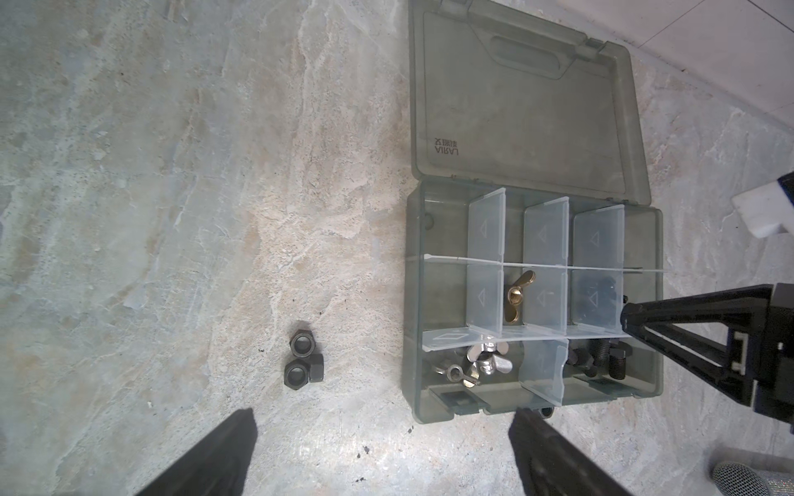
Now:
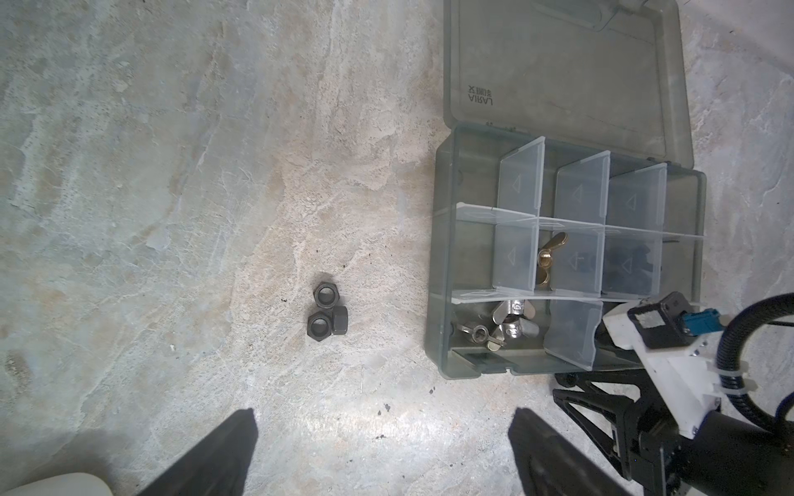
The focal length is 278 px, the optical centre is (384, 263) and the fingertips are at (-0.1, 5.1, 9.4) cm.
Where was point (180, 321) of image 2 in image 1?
[157, 377]
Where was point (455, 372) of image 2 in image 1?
[428, 416]
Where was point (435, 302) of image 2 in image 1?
[409, 345]
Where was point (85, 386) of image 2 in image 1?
[61, 449]
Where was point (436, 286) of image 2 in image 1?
[409, 329]
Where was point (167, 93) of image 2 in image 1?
[144, 158]
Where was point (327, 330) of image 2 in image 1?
[304, 378]
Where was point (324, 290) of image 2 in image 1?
[301, 338]
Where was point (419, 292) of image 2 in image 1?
[395, 333]
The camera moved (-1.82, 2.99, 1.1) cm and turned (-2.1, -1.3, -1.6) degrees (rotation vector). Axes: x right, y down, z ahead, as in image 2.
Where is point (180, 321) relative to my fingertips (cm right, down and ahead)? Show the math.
Match in image 1: (157, 377)
Lens distortion: small, but non-square pixels can throw off triangulation
Depth by eye: about 21.8 cm
Right of the camera: about -16.0 cm
Down from the camera: about 4.2 cm
Offset = (right, down, depth) - fingertips = (-16.0, 4.2, 21.8) - (-0.1, 5.1, 9.4) = (-15.9, -0.9, 12.4) cm
Would closing now pinch that exact spot? no
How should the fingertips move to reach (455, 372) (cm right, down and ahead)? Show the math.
Match in image 1: (428, 416)
Lens distortion: small, but non-square pixels can throw off triangulation
Depth by eye: about 23.2 cm
Right of the camera: about 6.0 cm
Down from the camera: about 8.5 cm
Offset = (right, down, depth) - fingertips = (6.0, 8.5, 23.2) - (-0.1, 5.1, 9.4) = (6.1, 3.4, 13.8) cm
Would closing now pinch that exact spot? no
